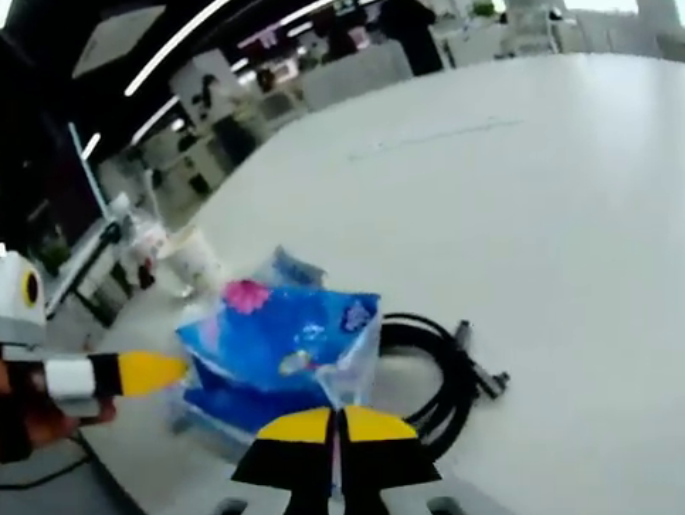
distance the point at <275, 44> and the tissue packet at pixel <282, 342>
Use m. 3.83
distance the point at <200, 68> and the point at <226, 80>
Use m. 0.47
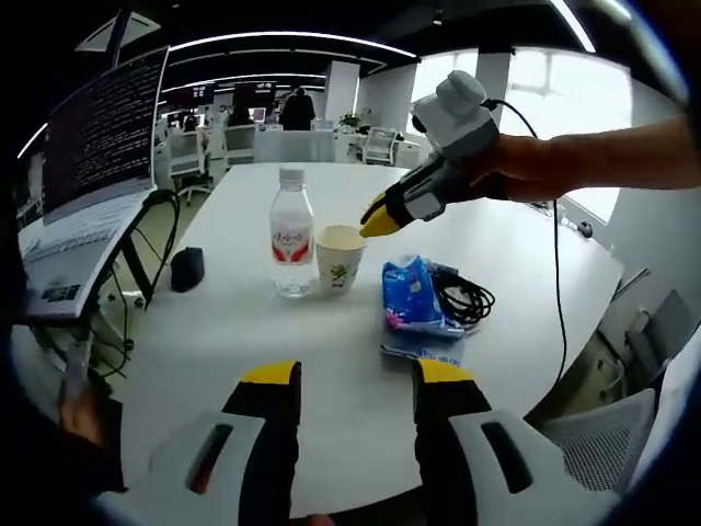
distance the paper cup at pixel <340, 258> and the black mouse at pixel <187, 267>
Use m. 0.24
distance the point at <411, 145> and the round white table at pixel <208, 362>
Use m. 3.76
